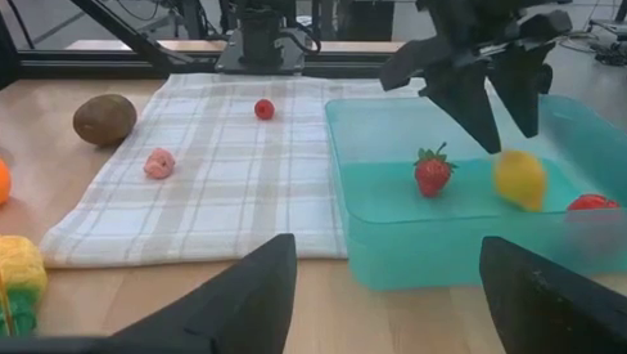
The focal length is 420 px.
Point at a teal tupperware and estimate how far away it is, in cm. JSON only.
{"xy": [414, 236], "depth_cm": 26.0}
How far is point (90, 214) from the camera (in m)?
0.350
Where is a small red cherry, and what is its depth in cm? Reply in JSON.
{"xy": [265, 108], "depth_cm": 49.6}
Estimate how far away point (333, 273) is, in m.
0.315
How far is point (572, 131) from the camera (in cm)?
42.4
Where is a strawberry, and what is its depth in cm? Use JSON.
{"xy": [433, 169], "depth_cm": 37.7}
